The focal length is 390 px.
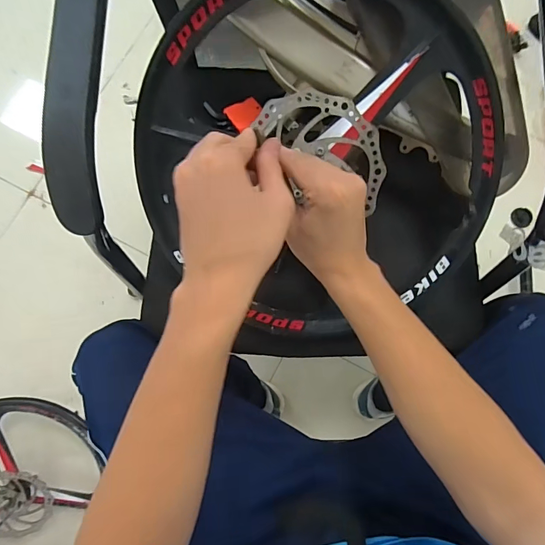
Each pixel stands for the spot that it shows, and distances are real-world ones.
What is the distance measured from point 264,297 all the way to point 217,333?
269mm

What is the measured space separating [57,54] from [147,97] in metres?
0.093

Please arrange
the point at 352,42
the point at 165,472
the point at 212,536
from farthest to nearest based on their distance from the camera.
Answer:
the point at 352,42
the point at 212,536
the point at 165,472

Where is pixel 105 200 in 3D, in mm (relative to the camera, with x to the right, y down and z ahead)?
(-338, -143, 831)

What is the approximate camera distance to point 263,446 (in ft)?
1.492

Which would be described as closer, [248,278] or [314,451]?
[248,278]

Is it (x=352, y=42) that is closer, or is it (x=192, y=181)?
(x=192, y=181)

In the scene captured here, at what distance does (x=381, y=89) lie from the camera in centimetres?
42.8

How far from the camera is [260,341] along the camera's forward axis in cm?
56.1

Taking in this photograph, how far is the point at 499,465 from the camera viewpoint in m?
0.266

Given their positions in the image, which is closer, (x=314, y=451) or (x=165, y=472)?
(x=165, y=472)

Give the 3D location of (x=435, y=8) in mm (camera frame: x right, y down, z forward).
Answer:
(161, -256, 396)

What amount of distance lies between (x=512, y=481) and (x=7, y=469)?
990 mm

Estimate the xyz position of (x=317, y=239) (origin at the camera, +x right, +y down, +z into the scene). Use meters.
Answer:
(0.037, -0.026, 0.319)

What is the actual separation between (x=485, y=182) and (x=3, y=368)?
1243 millimetres

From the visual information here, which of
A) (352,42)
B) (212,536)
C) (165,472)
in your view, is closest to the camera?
(165,472)

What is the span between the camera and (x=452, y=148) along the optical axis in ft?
1.599

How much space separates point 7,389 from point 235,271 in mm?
1147

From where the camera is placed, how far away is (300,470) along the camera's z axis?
45.8 centimetres

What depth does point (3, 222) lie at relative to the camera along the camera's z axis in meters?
1.101

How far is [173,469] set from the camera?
0.852 feet

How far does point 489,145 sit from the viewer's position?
42.3 centimetres

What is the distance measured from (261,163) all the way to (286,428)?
0.339m
